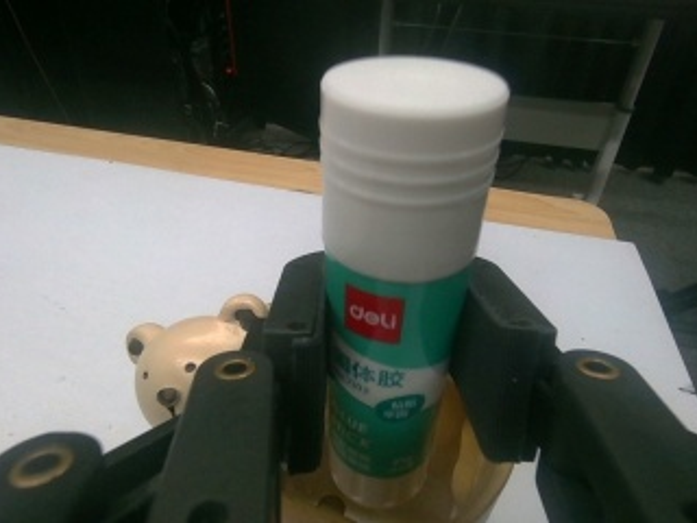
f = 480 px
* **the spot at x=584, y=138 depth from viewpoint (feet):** 5
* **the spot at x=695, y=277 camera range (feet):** 5
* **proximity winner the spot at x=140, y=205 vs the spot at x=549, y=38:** spot at x=140, y=205
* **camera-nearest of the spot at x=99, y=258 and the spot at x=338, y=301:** spot at x=338, y=301
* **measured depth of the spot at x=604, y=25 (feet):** 6
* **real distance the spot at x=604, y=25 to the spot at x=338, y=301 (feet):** 7
